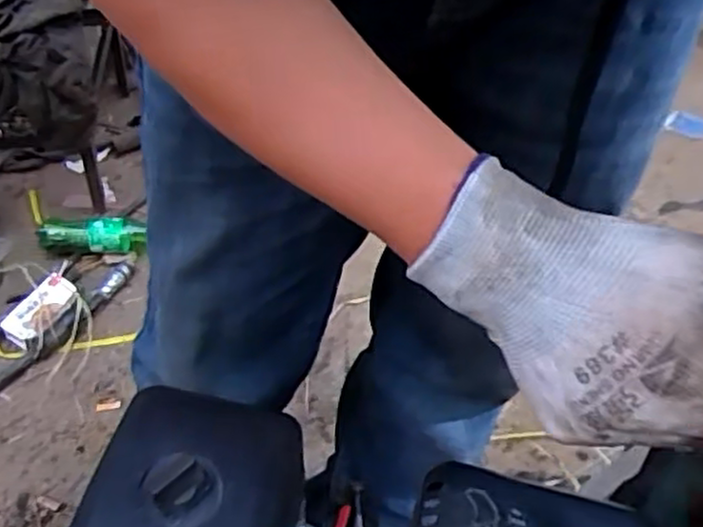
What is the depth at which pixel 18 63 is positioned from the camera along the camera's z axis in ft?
3.31

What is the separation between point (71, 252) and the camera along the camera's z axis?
4.036ft

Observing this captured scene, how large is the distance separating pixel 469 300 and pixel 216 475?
144mm

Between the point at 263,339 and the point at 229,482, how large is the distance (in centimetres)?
21.5

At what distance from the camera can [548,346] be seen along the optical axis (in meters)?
0.29

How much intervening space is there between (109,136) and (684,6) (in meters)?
1.12

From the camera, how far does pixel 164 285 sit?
1.726 ft

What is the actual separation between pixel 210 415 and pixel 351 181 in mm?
141

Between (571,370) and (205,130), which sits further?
(205,130)

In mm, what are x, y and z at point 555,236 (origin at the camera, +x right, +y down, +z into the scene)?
(77, -10, 298)

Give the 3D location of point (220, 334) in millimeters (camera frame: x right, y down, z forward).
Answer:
(-98, 53, 532)

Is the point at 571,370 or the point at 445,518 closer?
the point at 571,370

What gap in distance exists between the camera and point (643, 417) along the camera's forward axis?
271mm

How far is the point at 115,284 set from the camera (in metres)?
1.19

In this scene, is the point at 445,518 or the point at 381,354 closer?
the point at 445,518

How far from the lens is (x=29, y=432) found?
3.351ft

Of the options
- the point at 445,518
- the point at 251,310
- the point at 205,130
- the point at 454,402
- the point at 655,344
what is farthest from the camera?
the point at 454,402

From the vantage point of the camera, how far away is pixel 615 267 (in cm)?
28.0

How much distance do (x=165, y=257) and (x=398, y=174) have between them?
0.26 meters

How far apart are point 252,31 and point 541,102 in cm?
22.2

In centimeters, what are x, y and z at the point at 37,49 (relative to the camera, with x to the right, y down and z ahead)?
(-44.8, -30.8, 98.9)

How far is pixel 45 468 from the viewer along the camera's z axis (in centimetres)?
98.5

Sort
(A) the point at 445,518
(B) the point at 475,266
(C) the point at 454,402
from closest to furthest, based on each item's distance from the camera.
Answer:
(B) the point at 475,266 → (A) the point at 445,518 → (C) the point at 454,402
